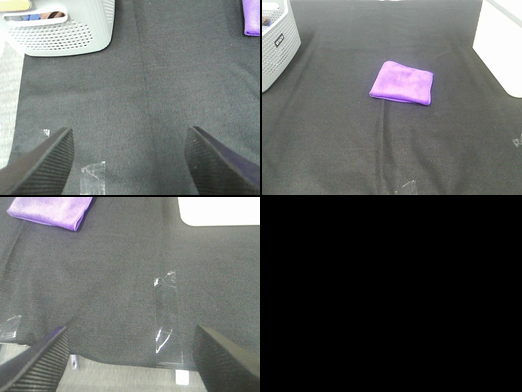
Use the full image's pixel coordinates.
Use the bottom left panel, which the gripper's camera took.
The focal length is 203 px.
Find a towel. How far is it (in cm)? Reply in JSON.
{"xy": [52, 210], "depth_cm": 50.6}
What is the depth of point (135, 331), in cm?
37.1
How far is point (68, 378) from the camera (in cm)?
34.6
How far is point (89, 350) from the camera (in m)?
0.360
